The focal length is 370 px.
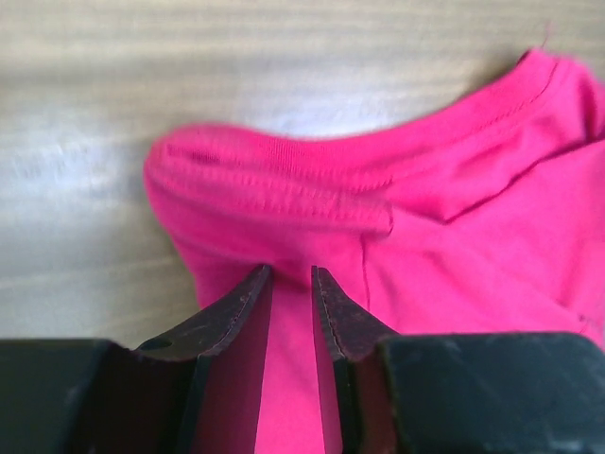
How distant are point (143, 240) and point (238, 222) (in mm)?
38

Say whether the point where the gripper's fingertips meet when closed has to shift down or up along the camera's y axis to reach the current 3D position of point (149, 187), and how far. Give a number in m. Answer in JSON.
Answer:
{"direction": "up", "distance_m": 0.032}

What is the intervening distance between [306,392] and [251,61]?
0.145 m

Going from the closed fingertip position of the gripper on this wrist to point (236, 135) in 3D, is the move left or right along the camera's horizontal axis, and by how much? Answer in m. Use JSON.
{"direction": "left", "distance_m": 0.020}

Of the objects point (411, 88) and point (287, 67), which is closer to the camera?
point (287, 67)

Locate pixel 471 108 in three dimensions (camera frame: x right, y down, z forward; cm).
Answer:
(7.8, -5.9, 17.4)

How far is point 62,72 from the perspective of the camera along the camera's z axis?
0.398ft

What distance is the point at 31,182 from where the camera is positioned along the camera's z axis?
0.409ft

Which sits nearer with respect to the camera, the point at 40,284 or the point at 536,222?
the point at 40,284

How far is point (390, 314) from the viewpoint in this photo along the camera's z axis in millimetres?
177

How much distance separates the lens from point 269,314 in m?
0.157

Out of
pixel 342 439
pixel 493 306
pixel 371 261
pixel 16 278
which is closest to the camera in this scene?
pixel 342 439

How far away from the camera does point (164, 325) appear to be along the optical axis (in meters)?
0.153

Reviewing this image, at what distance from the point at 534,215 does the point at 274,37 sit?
160 millimetres

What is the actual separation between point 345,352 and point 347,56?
0.429ft

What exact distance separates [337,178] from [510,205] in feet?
0.317

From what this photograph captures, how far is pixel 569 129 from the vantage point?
19.4cm

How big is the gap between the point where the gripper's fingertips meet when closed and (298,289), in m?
0.014

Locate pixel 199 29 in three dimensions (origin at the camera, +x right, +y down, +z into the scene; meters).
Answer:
(-0.038, -0.073, 0.133)

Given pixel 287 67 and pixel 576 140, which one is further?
pixel 576 140

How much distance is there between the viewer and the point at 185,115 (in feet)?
0.451

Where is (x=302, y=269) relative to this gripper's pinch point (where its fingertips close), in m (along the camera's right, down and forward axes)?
(0.005, -0.001, 0.008)

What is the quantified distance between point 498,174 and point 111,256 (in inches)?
6.97

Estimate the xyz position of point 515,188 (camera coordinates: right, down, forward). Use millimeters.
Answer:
(107, -22, 187)

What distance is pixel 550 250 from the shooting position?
0.687 ft

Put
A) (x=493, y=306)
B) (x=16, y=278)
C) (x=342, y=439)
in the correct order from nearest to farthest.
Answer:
(x=342, y=439) → (x=16, y=278) → (x=493, y=306)

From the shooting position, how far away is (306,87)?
15.1 centimetres
